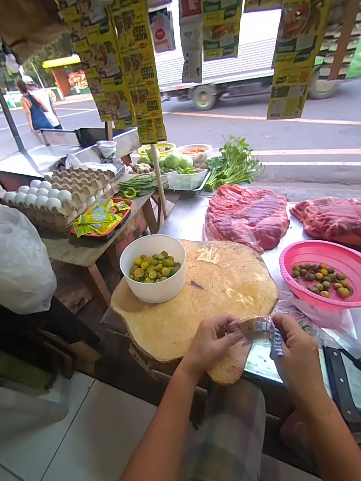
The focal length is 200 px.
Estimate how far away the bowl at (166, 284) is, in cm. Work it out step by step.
Endpoints: (153, 234), (153, 303)
True size ≈ 19.0 cm
Size in pixels = 303 - 234 = 69 px
Distance = focal length × true size / size in pixels = 200 × 19.0 / 69 = 55.1 cm
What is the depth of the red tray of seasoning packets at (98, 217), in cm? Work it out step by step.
Endpoints: (71, 233), (132, 201)
True size ≈ 23.4 cm
Size in pixels = √((132 - 71)² + (233 - 201)²) = 69 px
Distance = focal length × true size / size in pixels = 200 × 23.4 / 69 = 67.8 cm
